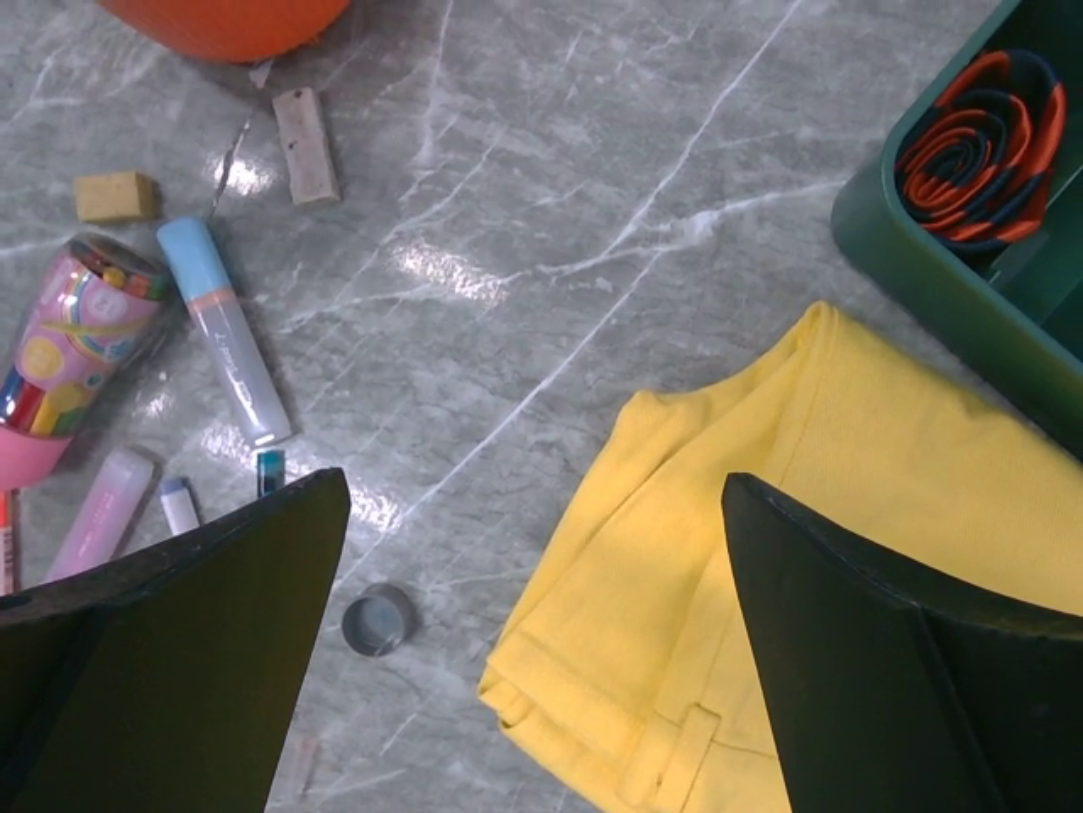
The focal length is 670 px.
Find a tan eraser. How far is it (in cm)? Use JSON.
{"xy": [119, 195], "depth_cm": 32.6}
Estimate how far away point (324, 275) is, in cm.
33.5
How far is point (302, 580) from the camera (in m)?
0.124
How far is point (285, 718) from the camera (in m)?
0.118
